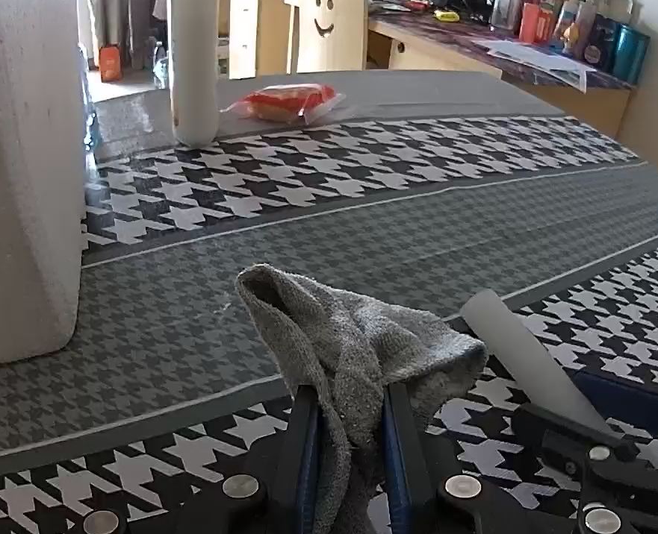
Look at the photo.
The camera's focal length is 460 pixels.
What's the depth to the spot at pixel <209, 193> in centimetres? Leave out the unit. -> 28.7
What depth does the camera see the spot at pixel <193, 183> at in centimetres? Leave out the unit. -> 29.4
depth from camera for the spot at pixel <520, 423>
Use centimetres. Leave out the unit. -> 15.7
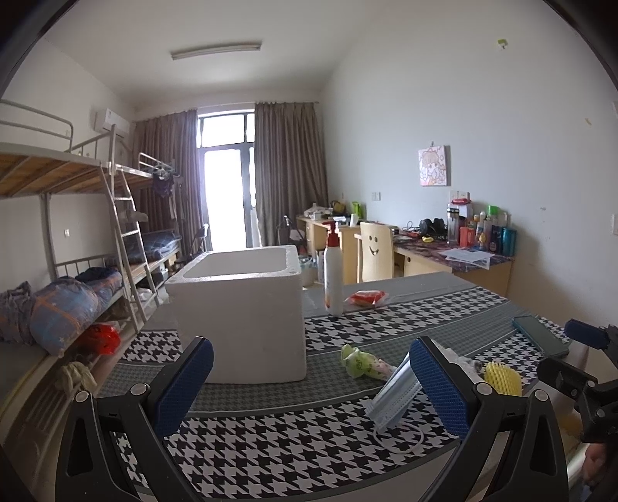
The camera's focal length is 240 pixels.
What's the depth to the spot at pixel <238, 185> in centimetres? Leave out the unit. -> 363.2
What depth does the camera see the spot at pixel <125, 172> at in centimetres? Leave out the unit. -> 157.7
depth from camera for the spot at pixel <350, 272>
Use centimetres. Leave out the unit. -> 206.9
